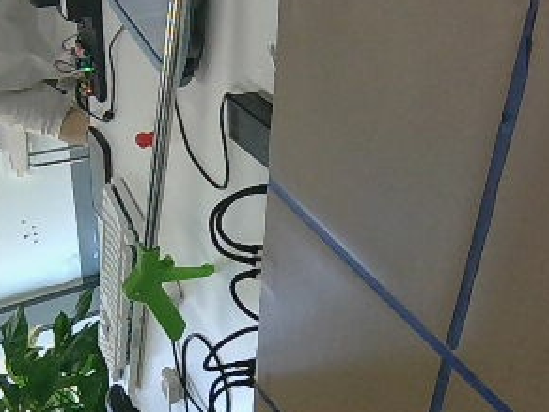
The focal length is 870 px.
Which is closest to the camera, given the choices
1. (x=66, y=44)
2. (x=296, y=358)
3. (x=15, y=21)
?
(x=296, y=358)

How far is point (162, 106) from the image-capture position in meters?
0.926

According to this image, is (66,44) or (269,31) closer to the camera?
(269,31)

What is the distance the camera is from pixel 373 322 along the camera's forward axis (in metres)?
0.647

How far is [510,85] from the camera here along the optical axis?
0.474 metres

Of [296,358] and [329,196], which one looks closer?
[329,196]

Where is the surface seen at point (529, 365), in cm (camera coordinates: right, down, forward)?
(14.7, 9.3, 50.8)

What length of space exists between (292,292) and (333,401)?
9.9cm

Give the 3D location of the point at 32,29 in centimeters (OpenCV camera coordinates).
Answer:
(-43.8, -31.9, 160.2)

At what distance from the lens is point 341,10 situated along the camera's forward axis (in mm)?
592

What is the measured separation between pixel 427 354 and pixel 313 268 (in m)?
0.145

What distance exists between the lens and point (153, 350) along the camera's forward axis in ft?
4.629

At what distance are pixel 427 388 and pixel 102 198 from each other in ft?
2.841

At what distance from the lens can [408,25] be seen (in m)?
0.536

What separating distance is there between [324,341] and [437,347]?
154 mm

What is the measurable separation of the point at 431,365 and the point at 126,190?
80.2 centimetres

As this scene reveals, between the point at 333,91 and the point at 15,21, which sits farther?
the point at 15,21

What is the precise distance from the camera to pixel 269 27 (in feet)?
2.732

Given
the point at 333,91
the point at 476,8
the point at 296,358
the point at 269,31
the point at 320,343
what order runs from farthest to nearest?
1. the point at 269,31
2. the point at 296,358
3. the point at 320,343
4. the point at 333,91
5. the point at 476,8

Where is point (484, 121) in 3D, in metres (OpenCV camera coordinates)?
(0.116, -0.046, 0.497)

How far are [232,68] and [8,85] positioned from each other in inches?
34.12

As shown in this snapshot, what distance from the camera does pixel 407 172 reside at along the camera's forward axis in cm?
57.0

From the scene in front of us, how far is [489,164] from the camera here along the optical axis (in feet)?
1.647
